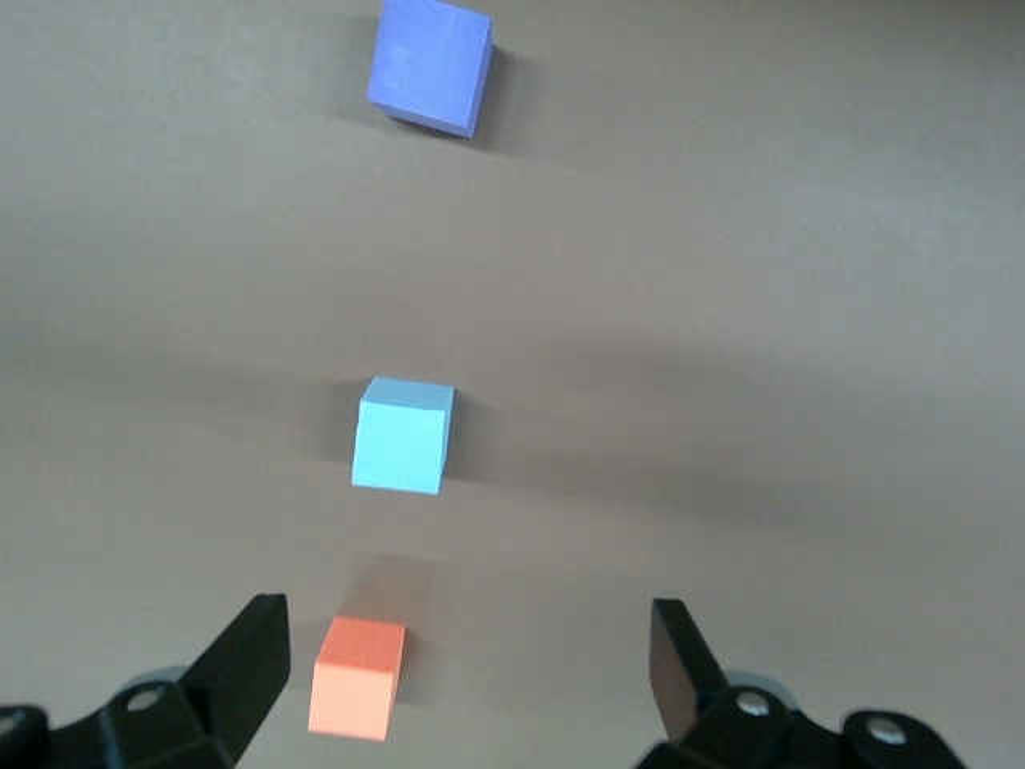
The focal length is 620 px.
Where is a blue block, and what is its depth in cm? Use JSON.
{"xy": [401, 436], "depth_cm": 40.9}
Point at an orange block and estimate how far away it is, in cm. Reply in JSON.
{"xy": [359, 676], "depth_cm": 46.9}
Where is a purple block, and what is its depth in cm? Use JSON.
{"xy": [430, 64], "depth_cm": 35.2}
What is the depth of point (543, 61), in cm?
40.6
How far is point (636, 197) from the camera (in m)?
0.431
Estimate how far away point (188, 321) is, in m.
0.447
